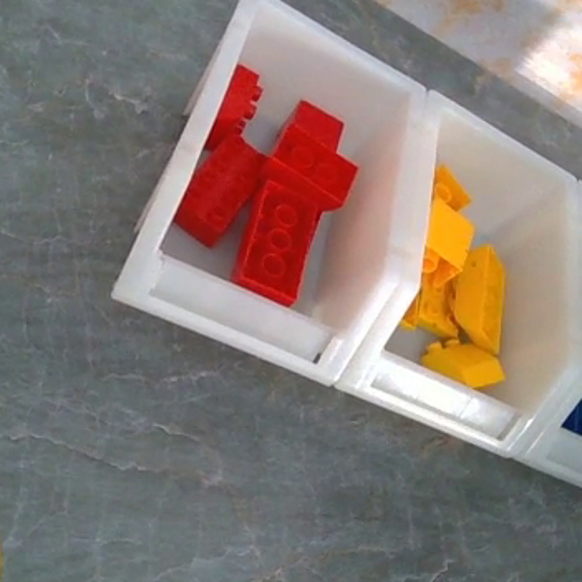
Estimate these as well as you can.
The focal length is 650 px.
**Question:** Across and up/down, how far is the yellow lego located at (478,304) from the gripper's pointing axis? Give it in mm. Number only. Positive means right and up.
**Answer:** (100, -107)

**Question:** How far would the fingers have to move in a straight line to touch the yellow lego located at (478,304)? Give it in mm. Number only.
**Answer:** 317

